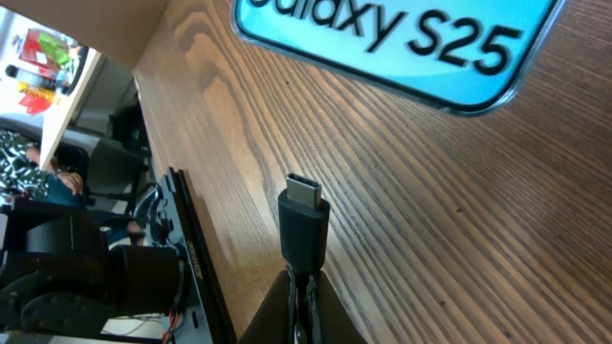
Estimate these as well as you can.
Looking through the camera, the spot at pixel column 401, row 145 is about 210 millimeters away.
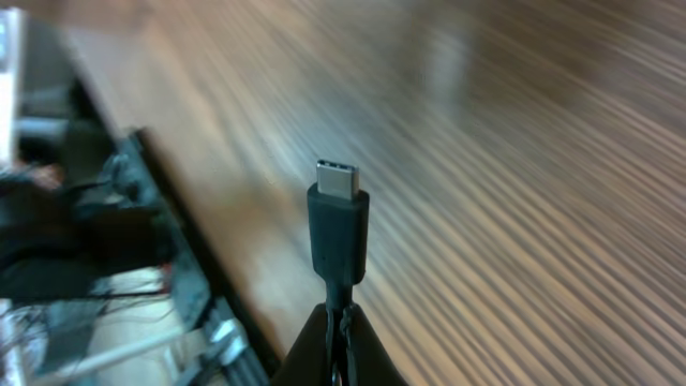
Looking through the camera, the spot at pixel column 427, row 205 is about 190 millimeters away.
